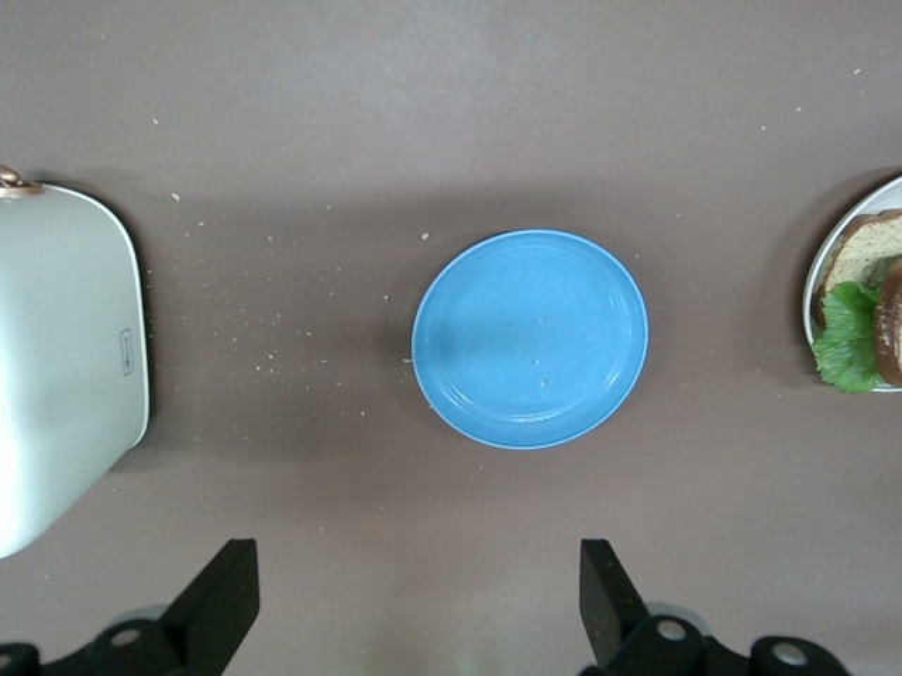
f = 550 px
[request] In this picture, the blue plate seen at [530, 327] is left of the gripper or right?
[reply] Easy: right.
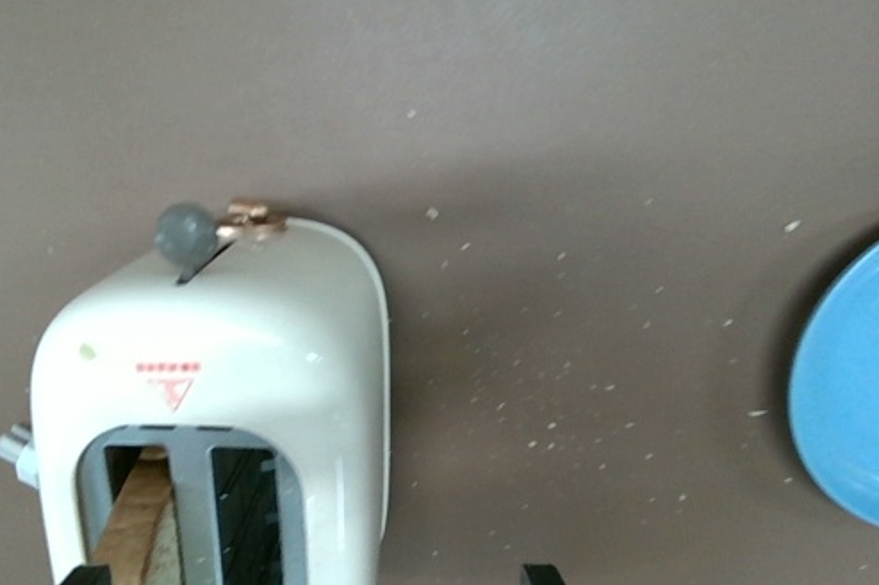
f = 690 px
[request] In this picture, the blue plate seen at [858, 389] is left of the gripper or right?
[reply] Easy: right.
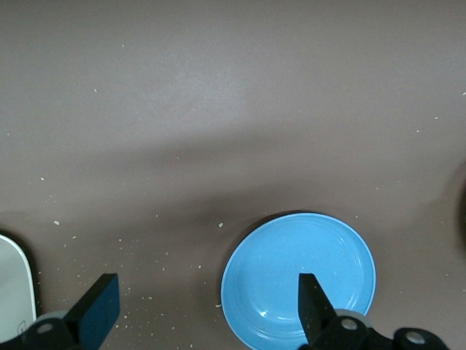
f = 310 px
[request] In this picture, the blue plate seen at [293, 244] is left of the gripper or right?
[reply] Easy: right.
